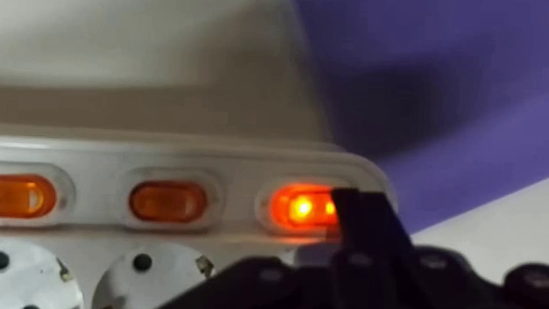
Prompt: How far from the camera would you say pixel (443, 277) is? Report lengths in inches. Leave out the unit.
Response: 4.9

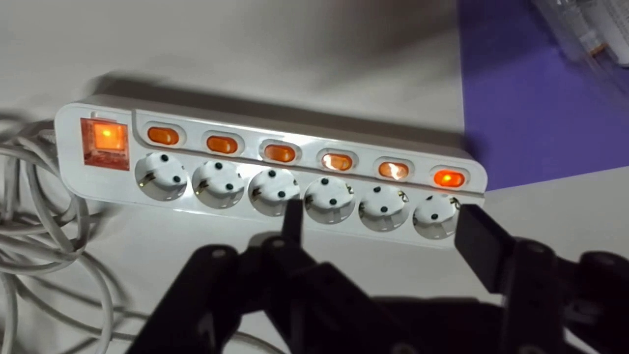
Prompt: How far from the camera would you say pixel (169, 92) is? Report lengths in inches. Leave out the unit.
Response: 10.9

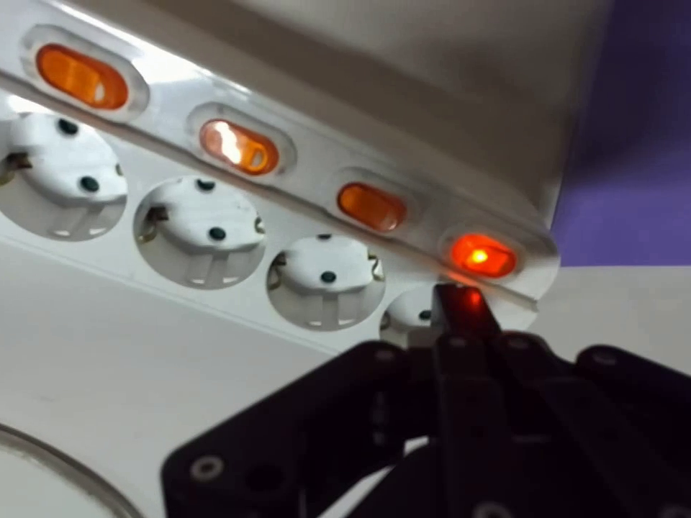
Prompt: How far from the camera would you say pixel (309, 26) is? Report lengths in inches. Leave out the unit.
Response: 6.4

